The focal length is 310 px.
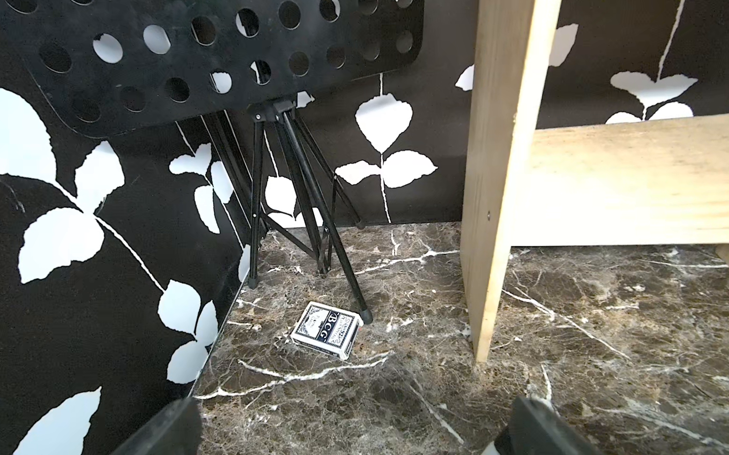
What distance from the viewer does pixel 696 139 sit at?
353mm

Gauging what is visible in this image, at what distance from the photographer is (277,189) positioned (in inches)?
26.44

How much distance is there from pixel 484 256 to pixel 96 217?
0.458 meters

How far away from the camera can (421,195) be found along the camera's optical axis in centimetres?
65.1

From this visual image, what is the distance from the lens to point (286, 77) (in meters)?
0.360

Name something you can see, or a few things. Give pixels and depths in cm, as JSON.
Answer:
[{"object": "small patterned card box", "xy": [327, 329], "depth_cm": 46.8}]

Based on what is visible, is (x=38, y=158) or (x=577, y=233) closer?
(x=577, y=233)

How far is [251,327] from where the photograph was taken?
0.513 metres

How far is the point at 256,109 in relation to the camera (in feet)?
1.298

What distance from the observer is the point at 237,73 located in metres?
0.341

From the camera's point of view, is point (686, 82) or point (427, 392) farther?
point (686, 82)

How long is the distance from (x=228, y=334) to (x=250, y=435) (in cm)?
16.6

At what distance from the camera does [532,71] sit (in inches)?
8.16

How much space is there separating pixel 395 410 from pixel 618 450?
9.38 inches

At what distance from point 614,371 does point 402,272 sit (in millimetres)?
310

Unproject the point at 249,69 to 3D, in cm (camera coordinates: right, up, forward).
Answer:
(-12.5, 16.0, 34.3)

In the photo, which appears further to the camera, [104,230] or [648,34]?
[648,34]

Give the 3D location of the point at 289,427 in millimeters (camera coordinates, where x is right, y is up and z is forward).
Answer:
(-96, -238, 390)
